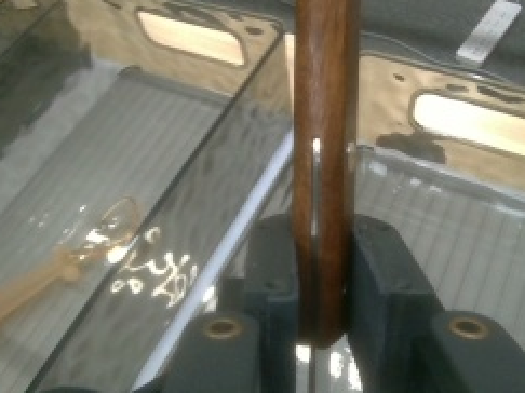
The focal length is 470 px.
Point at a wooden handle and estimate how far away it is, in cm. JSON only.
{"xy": [327, 20], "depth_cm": 8.1}
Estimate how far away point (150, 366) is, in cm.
24.9
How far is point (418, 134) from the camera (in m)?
0.275
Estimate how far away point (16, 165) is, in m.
0.314
